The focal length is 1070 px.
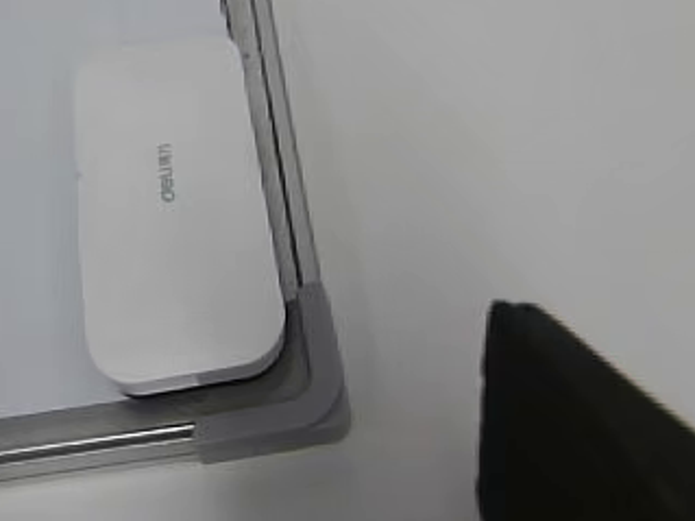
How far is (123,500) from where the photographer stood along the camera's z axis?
12.64 inches

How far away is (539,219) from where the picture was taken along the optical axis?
0.37 metres

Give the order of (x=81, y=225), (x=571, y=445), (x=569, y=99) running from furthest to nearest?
(x=569, y=99) > (x=81, y=225) > (x=571, y=445)

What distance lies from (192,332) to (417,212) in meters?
0.09

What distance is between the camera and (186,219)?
0.36 meters

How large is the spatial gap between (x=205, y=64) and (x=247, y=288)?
0.10 metres

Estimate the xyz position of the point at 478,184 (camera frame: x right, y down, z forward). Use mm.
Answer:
(45, -26, 373)

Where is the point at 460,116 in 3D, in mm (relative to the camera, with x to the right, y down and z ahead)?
(41, -52, 388)

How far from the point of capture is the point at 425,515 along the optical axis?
0.32m

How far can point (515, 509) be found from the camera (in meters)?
0.11

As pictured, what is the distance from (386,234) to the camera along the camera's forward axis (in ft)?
1.19

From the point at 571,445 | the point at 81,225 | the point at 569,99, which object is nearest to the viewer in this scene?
the point at 571,445

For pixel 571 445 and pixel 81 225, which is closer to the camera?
pixel 571 445

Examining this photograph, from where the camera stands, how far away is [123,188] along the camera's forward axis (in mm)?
368

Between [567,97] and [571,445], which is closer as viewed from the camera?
[571,445]

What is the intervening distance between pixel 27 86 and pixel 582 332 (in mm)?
218

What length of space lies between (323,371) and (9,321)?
106 millimetres

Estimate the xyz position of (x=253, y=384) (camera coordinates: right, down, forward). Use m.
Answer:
(-0.028, 0.037, 0.325)

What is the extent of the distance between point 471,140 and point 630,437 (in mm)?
295

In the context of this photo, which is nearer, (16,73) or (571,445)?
(571,445)

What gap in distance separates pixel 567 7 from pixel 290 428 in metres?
0.20

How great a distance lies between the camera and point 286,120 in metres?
0.38

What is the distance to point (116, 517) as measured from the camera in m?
0.32
